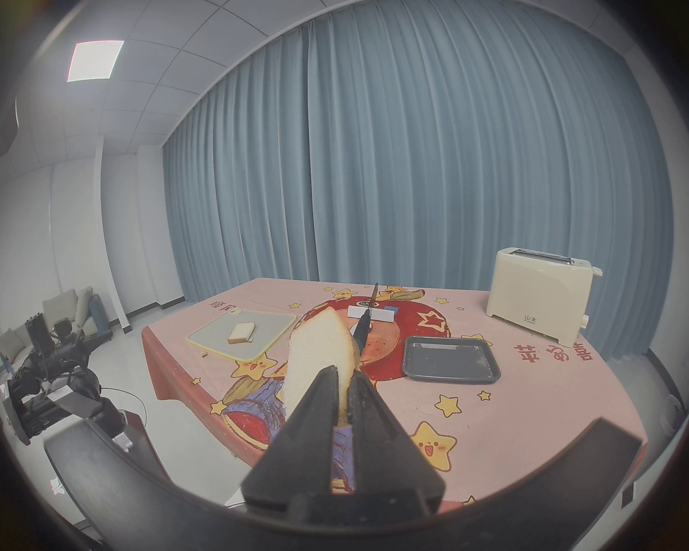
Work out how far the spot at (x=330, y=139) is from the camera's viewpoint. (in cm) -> It's roughly 105.7cm from the lens.
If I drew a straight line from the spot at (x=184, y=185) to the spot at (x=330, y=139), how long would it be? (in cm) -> approx 226.2cm
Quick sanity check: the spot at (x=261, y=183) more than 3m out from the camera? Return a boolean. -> False
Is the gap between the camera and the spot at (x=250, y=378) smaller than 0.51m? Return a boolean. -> True
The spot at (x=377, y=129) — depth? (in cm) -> Somewhere near 92.3cm.
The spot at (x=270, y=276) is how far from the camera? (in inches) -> Roughly 64.5in.
